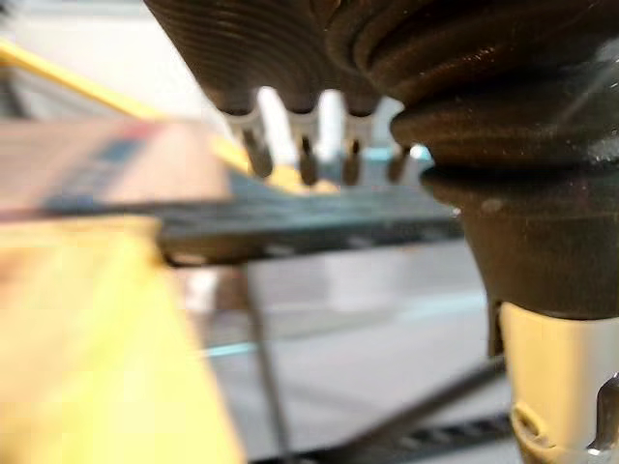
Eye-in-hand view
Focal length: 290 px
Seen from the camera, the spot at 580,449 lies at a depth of 9 cm.
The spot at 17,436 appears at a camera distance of 8 cm.
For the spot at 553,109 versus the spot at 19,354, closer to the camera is the spot at 553,109.
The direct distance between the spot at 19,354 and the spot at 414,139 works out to 14 cm.
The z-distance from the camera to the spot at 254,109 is 11 cm.
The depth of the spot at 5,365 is 9 cm.
